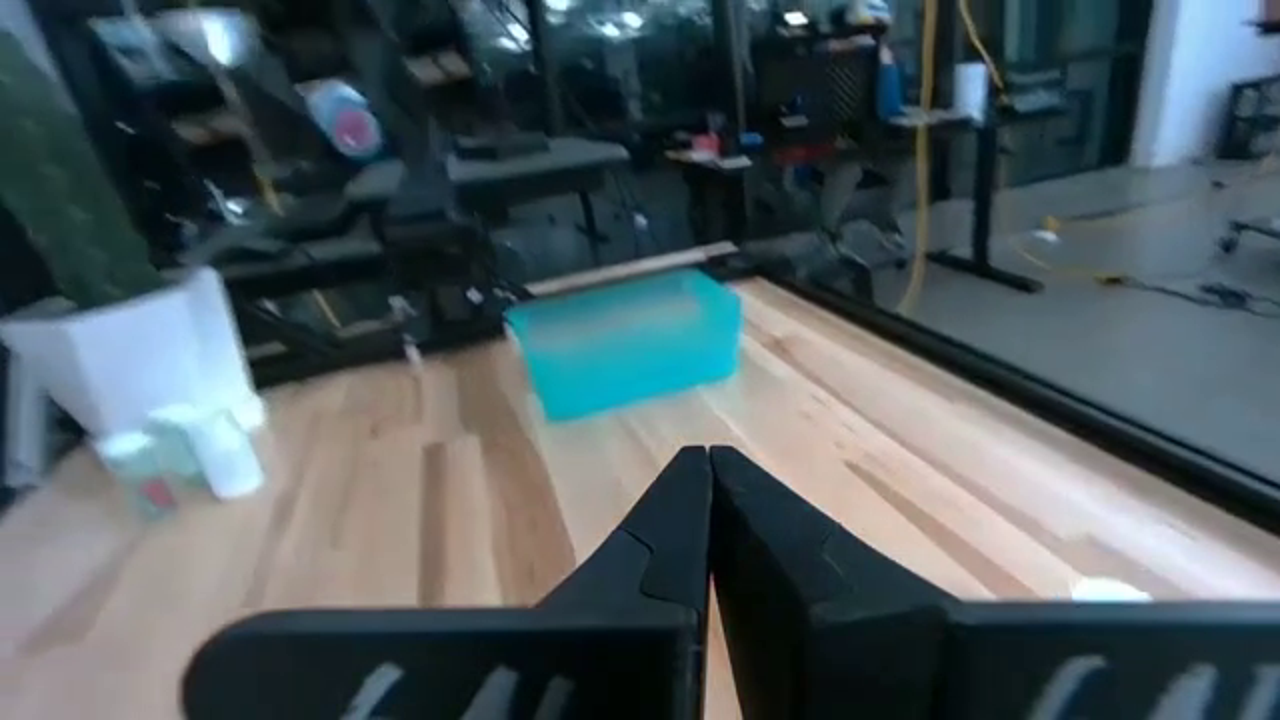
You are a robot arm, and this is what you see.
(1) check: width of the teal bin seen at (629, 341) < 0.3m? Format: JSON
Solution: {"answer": true}
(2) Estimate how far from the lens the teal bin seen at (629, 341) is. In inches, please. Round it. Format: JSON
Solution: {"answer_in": 20}
